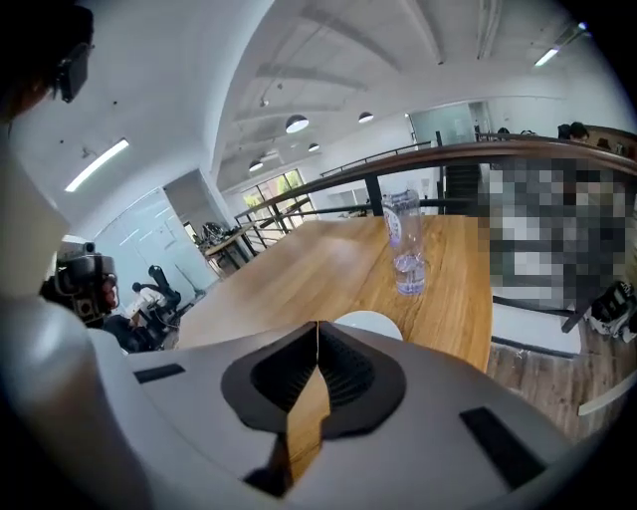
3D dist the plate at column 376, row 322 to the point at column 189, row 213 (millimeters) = 5898
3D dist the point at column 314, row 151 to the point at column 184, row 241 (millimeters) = 6026
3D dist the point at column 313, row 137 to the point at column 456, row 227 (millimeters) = 6713
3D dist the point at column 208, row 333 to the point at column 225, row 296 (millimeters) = 193
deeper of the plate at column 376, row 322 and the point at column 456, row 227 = point at column 456, row 227
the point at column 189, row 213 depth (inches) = 155.9
